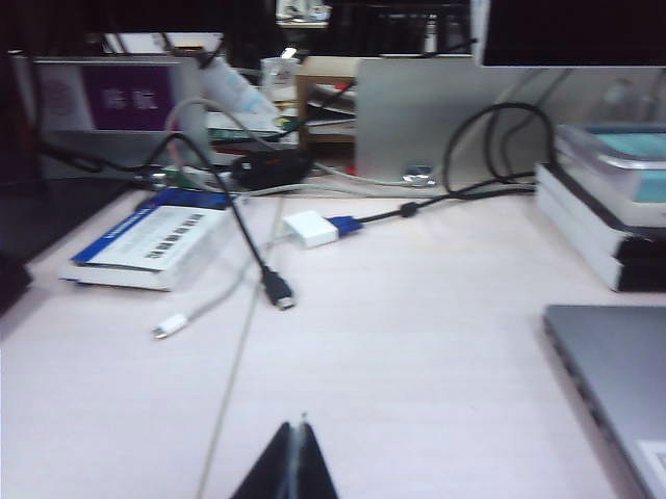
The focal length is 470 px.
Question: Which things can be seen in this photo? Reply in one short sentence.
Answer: A pale desk holds a laptop, several cables, a white adapter, a blue-and-white box and a stack of boxes, with part of a monitor behind.

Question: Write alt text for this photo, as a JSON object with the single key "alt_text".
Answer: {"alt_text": "A pale desk with loose cables, a blue-and-white box and part of a grey laptop, seen above a dark gripper tip."}

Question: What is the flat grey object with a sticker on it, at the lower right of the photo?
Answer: A laptop

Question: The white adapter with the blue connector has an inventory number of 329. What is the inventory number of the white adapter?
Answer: 329

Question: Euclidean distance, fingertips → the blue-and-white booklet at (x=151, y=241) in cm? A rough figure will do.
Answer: 41

